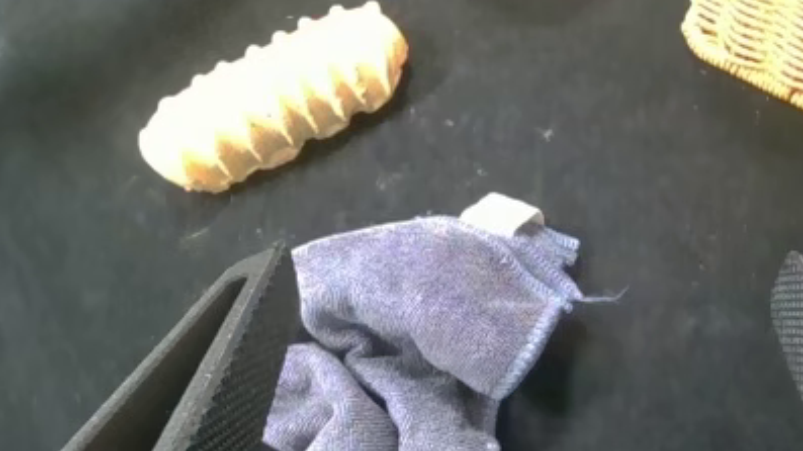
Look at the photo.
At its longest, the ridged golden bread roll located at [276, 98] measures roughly 143 millimetres.
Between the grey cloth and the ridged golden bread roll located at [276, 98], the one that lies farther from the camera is the ridged golden bread roll.
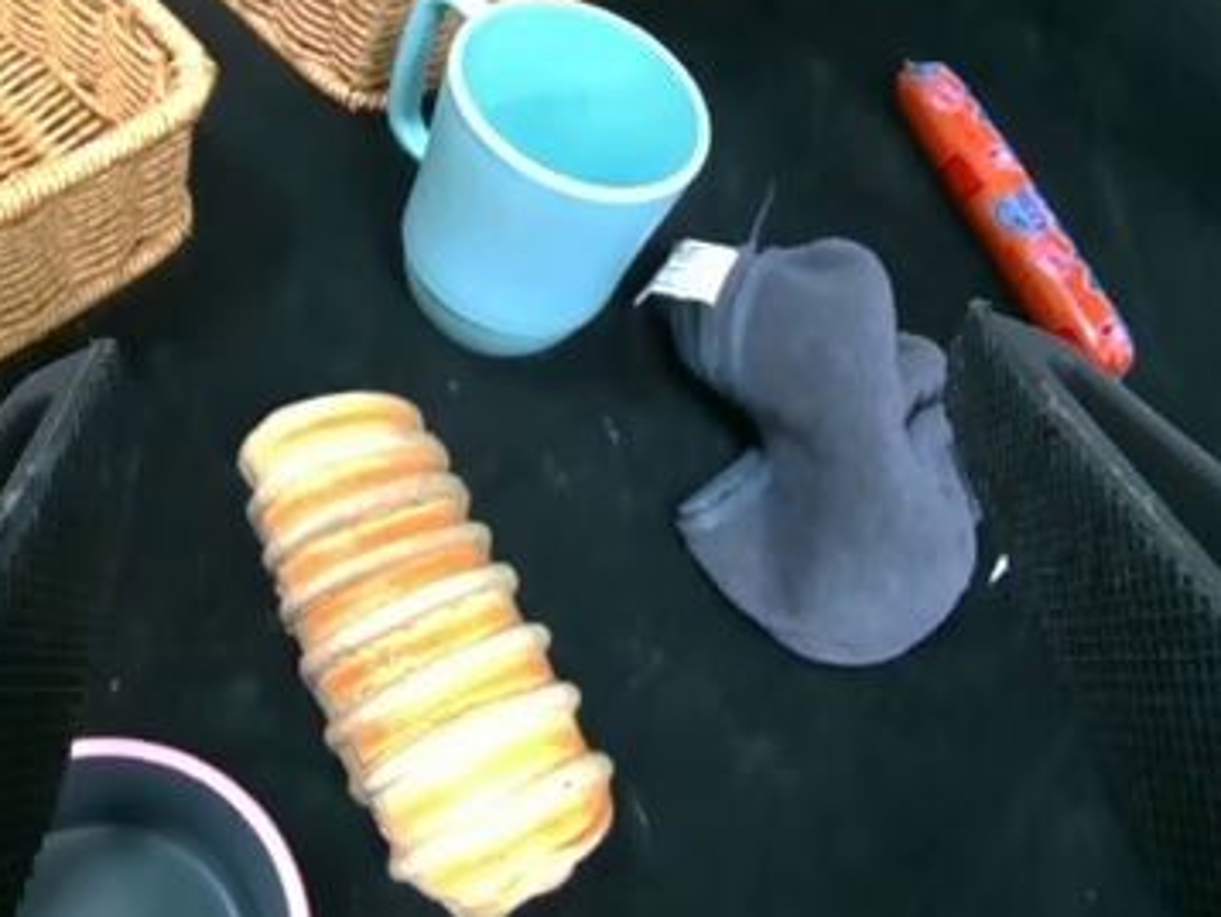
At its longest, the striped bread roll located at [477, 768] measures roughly 141 millimetres.
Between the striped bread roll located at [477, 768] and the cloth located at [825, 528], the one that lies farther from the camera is the cloth.
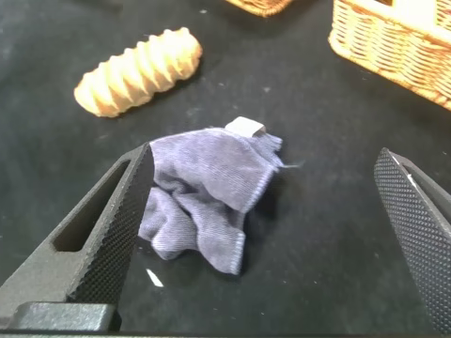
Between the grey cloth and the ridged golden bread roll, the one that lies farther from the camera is the ridged golden bread roll.
